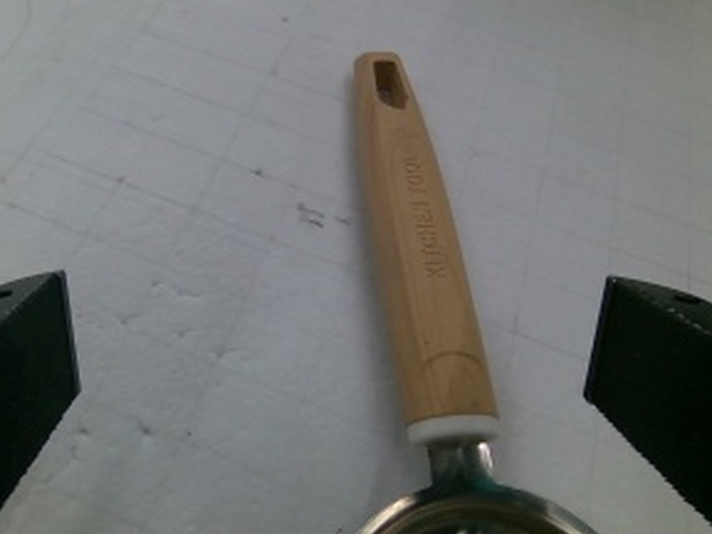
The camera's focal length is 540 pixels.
Prompt: Checking: how far is the wooden handle at column 428, row 302 from my camera right now? A rough figure will do. Use a full sentence.
Response: In camera coordinates, the wooden handle at column 428, row 302 has a depth of 13 cm.

Prompt: Determine the physical width of the wooden handle at column 428, row 302. A rough figure will do. Use a full sentence.
Response: The width of the wooden handle at column 428, row 302 is 2 cm.

